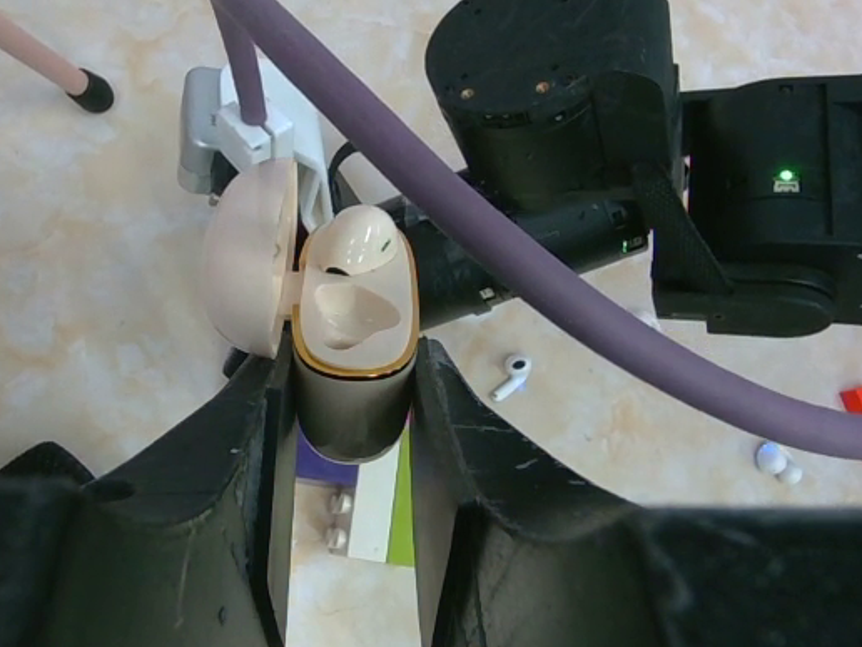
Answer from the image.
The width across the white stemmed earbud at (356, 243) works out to 1.8 cm.
